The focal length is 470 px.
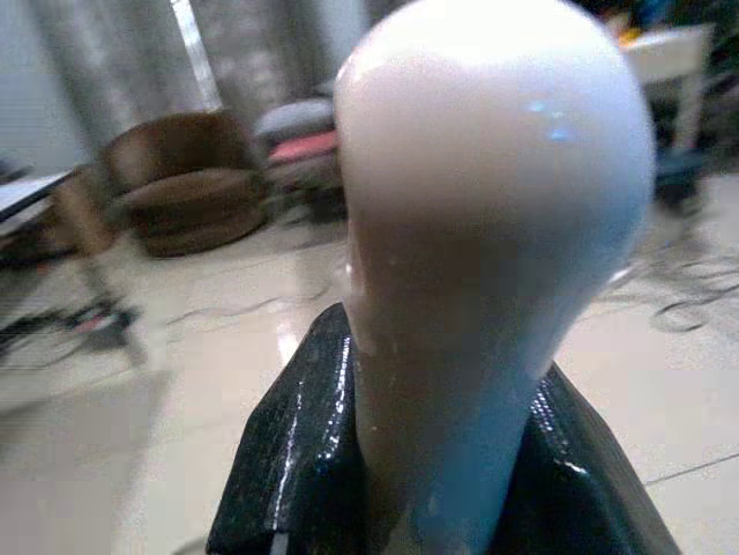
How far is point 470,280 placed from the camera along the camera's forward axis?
2.04 inches

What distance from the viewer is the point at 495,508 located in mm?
60

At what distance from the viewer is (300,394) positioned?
63 mm

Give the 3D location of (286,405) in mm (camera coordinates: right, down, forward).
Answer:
(-11, 17, 64)

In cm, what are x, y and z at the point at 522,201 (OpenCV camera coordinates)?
(1.6, -0.8, 4.8)

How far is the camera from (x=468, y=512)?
0.058m

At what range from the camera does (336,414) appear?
2.32 inches

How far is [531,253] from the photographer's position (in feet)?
0.166

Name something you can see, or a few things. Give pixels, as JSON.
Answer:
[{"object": "broom handle", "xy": [485, 230]}]

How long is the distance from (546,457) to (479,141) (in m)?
0.038

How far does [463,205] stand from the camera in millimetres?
48

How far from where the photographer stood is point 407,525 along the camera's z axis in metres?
0.060
